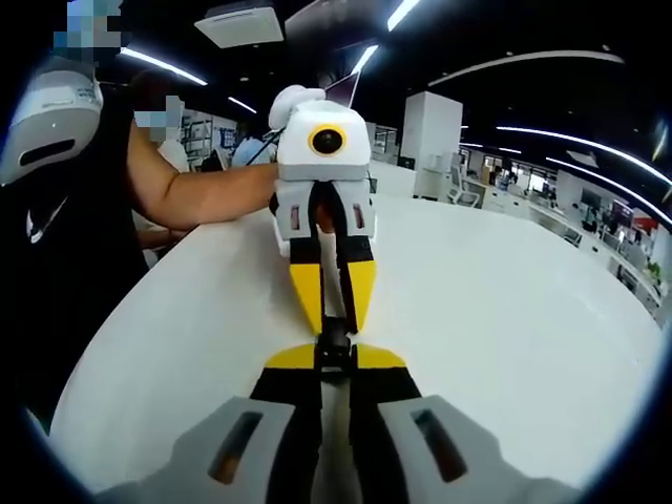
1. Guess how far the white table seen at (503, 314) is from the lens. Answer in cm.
16.4 cm
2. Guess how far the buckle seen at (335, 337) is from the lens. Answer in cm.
13.4 cm
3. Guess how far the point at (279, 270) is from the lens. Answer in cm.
21.3 cm
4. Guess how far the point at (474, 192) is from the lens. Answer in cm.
273.0 cm
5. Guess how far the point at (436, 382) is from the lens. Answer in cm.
10.7 cm
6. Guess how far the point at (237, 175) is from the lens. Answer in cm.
29.4 cm
